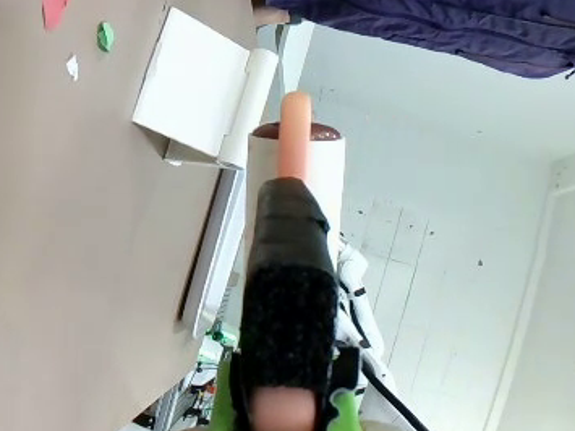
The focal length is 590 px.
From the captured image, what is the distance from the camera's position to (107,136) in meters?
0.41

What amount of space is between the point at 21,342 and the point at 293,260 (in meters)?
0.30

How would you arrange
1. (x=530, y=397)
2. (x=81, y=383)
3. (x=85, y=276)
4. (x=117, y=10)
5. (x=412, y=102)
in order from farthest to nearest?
(x=412, y=102)
(x=530, y=397)
(x=81, y=383)
(x=85, y=276)
(x=117, y=10)

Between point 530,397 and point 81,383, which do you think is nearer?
point 81,383

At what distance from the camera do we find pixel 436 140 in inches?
155.93

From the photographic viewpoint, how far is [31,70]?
0.28 metres

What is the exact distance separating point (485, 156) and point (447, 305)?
1.05 meters

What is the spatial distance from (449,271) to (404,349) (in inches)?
23.65

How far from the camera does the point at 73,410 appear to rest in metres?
0.50

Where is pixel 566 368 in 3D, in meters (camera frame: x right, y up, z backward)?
(1.560, -0.848, -2.955)

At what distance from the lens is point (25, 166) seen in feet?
0.97

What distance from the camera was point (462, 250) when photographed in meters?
3.87

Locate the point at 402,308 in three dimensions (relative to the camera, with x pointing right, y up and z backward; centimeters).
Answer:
(77.5, -62.2, -386.3)

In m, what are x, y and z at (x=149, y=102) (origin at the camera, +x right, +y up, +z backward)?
(-0.108, 0.089, -0.450)

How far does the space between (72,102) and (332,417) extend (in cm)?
28.2

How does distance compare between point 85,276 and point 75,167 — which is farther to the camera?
point 85,276

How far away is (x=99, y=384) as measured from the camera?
56.1 cm

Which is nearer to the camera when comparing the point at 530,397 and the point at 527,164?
the point at 530,397

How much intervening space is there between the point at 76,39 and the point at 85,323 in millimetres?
253

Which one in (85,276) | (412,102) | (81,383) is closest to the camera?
(85,276)

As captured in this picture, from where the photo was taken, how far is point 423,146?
396.7cm

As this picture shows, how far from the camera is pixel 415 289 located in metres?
3.87

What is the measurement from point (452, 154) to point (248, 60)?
11.959 feet
